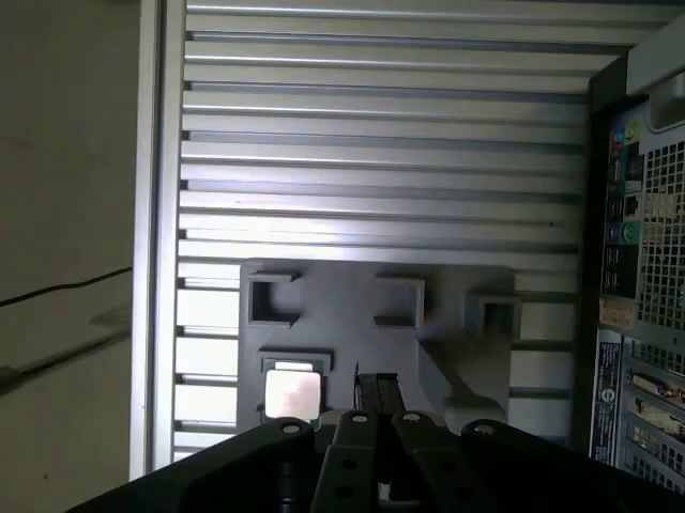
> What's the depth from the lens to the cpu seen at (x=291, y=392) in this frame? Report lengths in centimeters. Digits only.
32.4
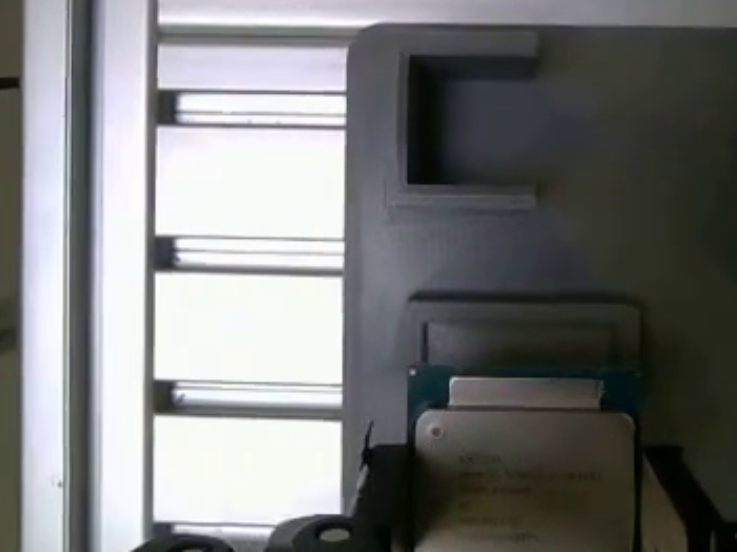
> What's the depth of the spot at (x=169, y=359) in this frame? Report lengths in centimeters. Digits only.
23.6
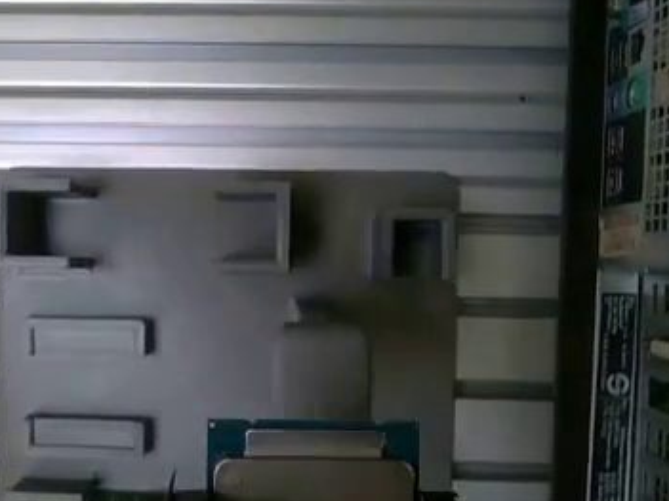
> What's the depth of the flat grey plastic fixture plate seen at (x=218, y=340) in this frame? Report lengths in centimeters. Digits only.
35.2
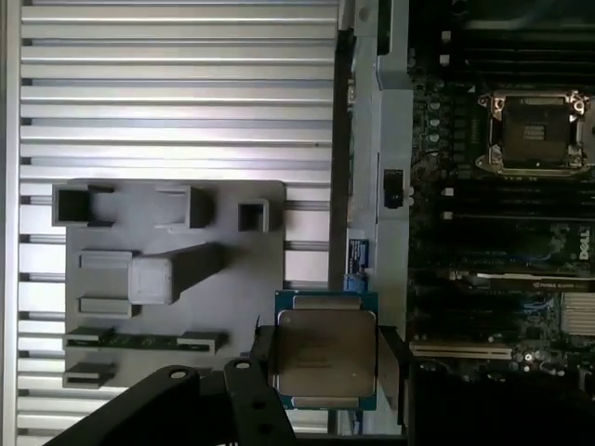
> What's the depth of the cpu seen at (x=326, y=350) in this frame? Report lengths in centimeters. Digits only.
15.7
